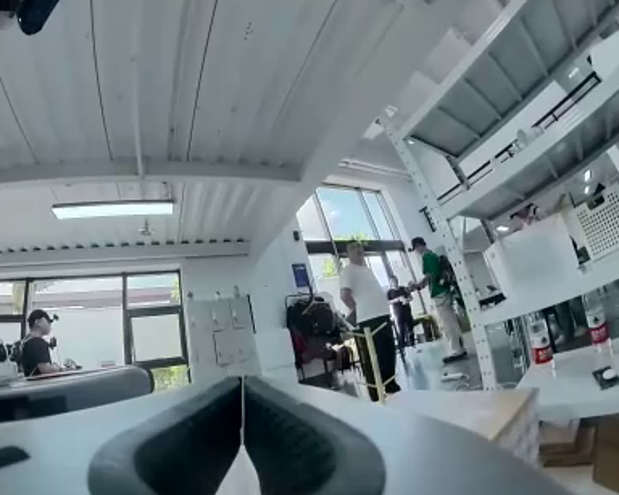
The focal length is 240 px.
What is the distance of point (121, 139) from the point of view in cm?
156.6

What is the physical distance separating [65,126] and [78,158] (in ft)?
1.248

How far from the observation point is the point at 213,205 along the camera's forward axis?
2.942 m

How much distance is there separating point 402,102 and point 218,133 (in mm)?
5581

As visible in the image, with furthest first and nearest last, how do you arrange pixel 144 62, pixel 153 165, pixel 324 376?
pixel 324 376 → pixel 153 165 → pixel 144 62

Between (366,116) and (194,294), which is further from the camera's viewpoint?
(194,294)

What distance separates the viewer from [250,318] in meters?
3.306

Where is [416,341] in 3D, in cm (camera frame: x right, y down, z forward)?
(258.4, 212.3, 554.6)

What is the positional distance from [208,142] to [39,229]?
2.634 metres

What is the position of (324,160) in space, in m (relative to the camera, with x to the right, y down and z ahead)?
(0.175, -0.877, 2.458)

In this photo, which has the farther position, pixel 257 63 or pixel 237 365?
pixel 237 365

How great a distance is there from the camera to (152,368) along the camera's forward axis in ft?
9.390

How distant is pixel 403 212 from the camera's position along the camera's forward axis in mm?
7489

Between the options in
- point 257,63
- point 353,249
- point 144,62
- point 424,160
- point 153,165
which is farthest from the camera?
point 424,160

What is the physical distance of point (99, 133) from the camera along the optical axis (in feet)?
4.605

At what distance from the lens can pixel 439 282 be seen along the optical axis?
355.4 cm

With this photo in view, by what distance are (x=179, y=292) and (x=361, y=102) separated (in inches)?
142.27

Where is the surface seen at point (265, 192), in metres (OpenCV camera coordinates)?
(-0.551, -0.712, 3.070)

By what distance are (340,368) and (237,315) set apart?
199.0 centimetres

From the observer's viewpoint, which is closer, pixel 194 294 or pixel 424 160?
pixel 194 294

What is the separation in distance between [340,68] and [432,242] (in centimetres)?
692.1

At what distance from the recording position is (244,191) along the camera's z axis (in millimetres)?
2882

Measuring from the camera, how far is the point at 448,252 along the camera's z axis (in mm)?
978
